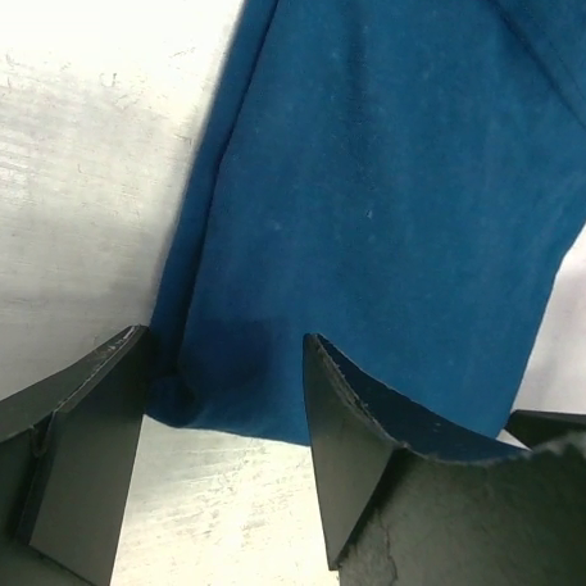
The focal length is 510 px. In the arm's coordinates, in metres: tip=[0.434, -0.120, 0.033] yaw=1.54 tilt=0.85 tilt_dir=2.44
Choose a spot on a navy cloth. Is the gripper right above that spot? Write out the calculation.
Navy cloth: pixel (421, 131)
Spot straight below the gripper: (207, 332)
Offset right in the image ~ 0.092 m
Offset up in the image ~ 0.062 m
Image right, in the arm's axes = (cos(yaw), sin(yaw)) = (cos(1.54), sin(1.54)) = (0.031, 1.000)
Image up, in the arm's axes = (-sin(yaw), cos(yaw)) = (-1.000, 0.031)
Move = offset right * image right + offset up * image up = 0.092 * (0.031, 1.000) + 0.062 * (-1.000, 0.031) = (-0.059, 0.094) m
New position = tip + move = (0.434, -0.120) + (-0.059, 0.094) = (0.375, -0.026) m
Length of the move = sqrt((-0.059)**2 + 0.094**2) = 0.111 m
Lined up (within 0.02 m)? 0.111 >= 0.02, so no
